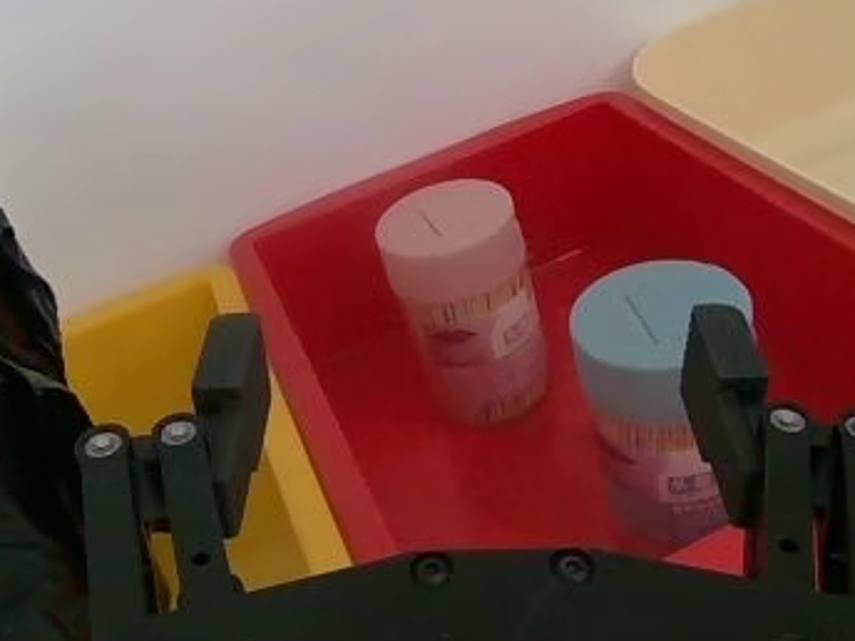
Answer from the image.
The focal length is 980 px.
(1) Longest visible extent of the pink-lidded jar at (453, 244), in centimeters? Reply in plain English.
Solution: Taking its longest dimension, the pink-lidded jar at (453, 244) measures about 9.5 cm.
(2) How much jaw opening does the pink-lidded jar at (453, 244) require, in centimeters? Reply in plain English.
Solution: The breadth of the pink-lidded jar at (453, 244) is about 4.8 cm.
